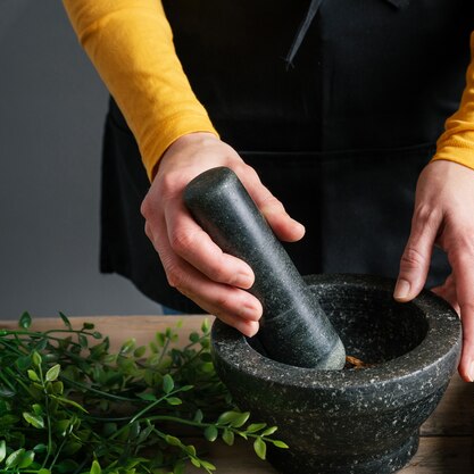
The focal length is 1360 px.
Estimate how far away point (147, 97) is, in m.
1.015
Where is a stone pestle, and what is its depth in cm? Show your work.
Position in the image: (272, 272)
Opposite edges: (204, 174), (326, 367)
Size in the image = √((326 - 204)² + (367 - 174)²) = 228 px
Actual size ≈ 15.5 cm
Depth = focal length × actual size / size in the image = 1360 × 15.5 / 228 = 92.5 cm
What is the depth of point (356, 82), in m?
1.115
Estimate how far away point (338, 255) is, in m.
1.196
